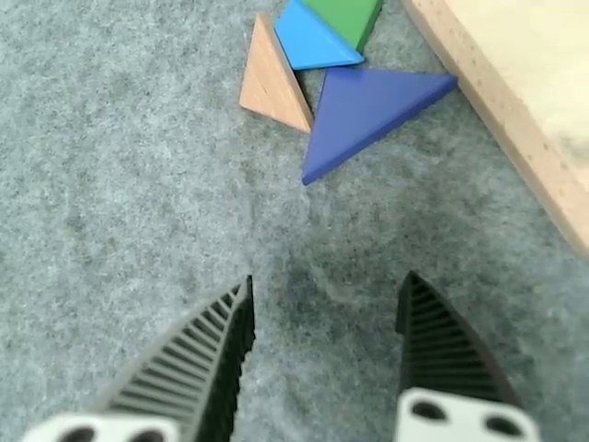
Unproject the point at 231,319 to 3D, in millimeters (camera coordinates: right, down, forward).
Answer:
(-13, 25, 103)

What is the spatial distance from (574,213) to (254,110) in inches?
4.14

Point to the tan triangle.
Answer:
(271, 82)

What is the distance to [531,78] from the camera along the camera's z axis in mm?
131

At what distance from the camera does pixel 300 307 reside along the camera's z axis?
134 millimetres

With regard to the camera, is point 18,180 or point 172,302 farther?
point 18,180

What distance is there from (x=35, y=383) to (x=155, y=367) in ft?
0.302

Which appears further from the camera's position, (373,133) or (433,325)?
(373,133)

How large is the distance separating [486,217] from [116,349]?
0.130 m

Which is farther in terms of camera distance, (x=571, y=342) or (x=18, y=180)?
(x=18, y=180)

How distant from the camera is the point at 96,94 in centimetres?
17.6

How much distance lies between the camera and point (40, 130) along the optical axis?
17.8cm

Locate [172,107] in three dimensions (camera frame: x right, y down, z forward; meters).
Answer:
(-0.044, -0.043, 0.163)

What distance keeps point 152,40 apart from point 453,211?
5.41 inches

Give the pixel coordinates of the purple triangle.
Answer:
(368, 105)

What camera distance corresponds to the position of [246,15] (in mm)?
166

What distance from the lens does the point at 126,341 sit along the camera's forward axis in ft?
0.481

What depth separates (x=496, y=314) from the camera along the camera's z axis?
12.0 cm

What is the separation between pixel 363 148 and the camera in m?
0.140
